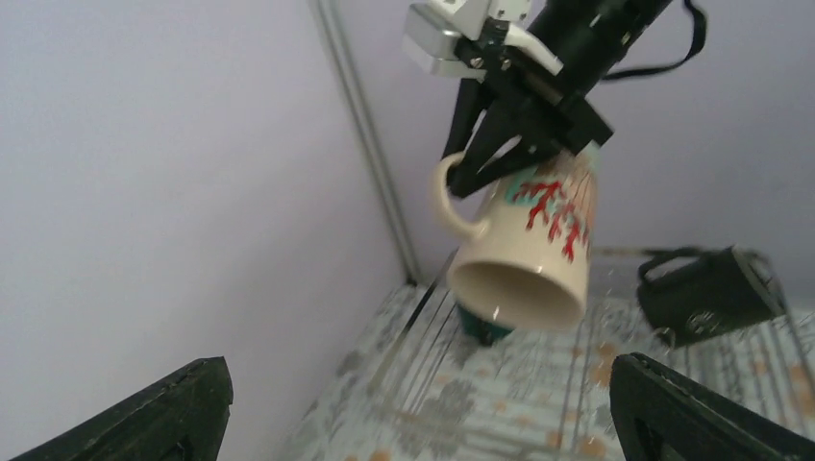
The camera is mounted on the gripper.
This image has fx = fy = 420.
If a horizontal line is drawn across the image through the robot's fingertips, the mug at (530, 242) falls above it.
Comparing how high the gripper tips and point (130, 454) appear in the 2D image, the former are higher.
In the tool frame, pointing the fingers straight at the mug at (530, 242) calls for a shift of 0.07 m right and 0.04 m down.
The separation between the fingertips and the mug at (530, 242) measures 0.17 m.
